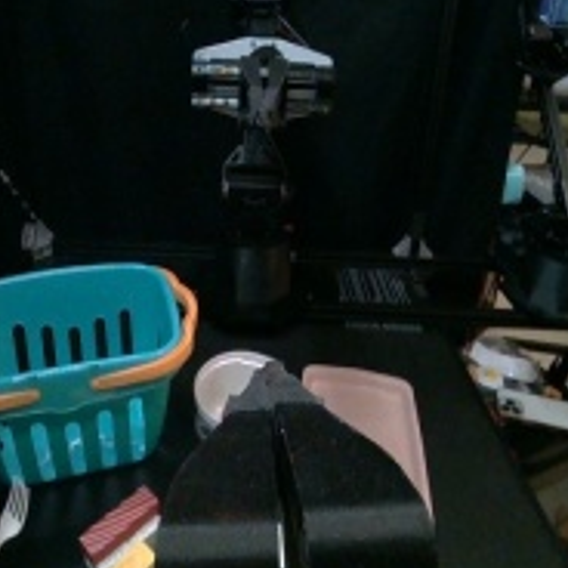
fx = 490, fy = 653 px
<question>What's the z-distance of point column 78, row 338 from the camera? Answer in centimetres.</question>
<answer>59 centimetres from the camera.</answer>
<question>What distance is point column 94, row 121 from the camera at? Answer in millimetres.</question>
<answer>831 millimetres or so.</answer>
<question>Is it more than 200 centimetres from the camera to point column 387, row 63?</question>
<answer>No.</answer>
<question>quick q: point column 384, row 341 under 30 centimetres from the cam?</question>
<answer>No.</answer>
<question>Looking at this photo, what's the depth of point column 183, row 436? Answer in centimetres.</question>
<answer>Roughly 55 centimetres.</answer>
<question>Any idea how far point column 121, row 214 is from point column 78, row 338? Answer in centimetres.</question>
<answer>I get 33 centimetres.</answer>
